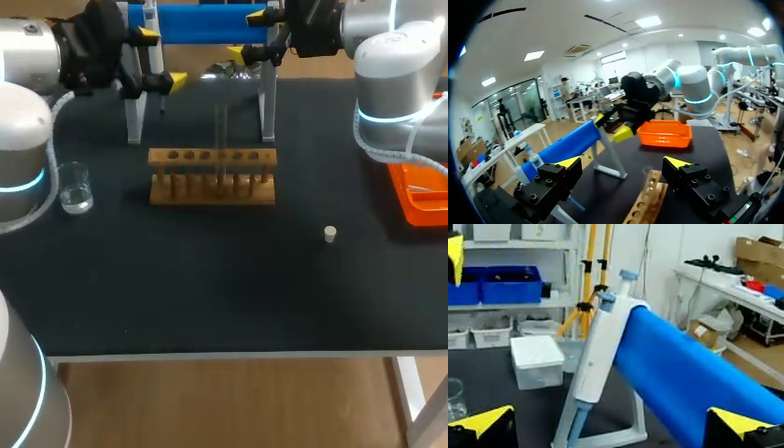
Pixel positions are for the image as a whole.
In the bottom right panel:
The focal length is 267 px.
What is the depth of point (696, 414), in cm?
17.1
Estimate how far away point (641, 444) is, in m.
0.43
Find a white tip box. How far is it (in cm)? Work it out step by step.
Position in the image: (538, 361)
Edge pixels: (513, 364), (565, 358)
Apparent size = sqrt((565 - 513)^2 + (364 - 358)^2) = 52 px
Physical size: about 11.0 cm
Distance from the camera = focal length * physical size / apparent size = 267 * 11.0 / 52 = 56.5 cm
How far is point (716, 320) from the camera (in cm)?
271.9
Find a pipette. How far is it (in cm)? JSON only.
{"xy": [600, 346], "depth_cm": 26.5}
